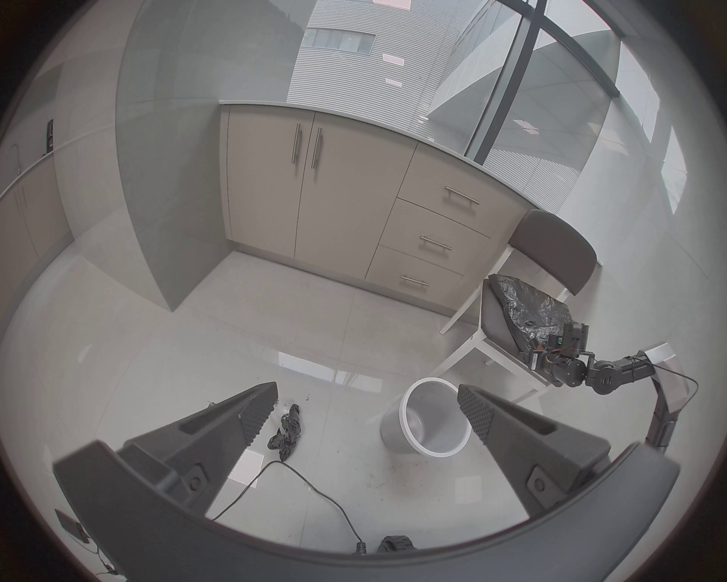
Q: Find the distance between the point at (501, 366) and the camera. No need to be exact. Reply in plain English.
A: The z-distance from the camera to the point at (501, 366) is 98 cm.
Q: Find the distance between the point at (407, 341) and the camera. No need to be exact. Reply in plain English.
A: The z-distance from the camera to the point at (407, 341) is 95 cm.
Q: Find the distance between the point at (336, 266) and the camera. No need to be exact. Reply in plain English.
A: The z-distance from the camera to the point at (336, 266) is 97 cm.
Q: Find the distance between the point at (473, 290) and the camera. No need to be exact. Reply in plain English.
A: The z-distance from the camera to the point at (473, 290) is 95 cm.
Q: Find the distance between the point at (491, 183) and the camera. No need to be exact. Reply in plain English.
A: The z-distance from the camera to the point at (491, 183) is 60 cm.
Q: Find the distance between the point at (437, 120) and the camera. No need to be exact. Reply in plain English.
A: The z-distance from the camera to the point at (437, 120) is 84 cm.
